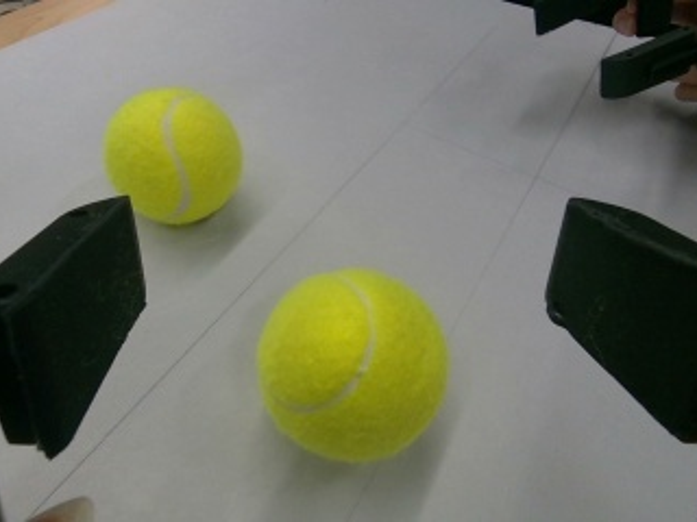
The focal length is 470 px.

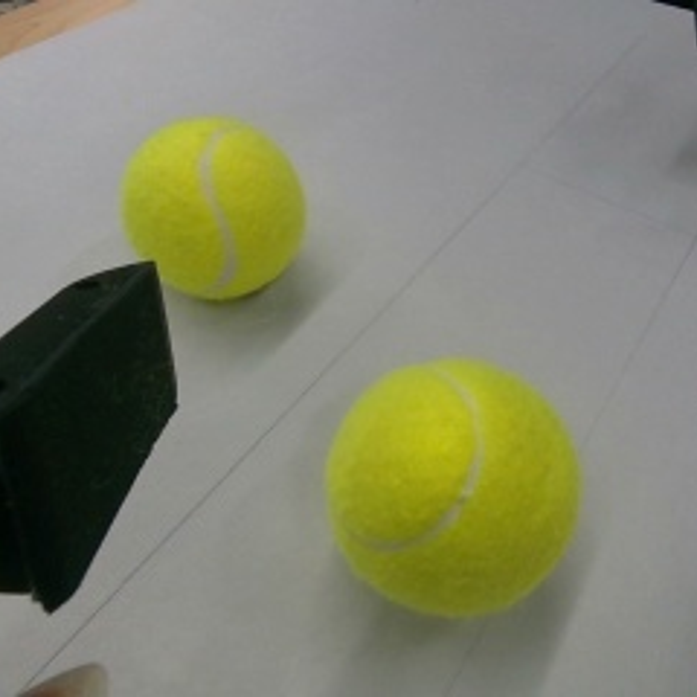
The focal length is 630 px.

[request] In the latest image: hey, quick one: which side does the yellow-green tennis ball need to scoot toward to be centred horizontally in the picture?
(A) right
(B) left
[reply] (A) right
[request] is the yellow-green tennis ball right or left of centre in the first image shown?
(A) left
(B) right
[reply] (A) left
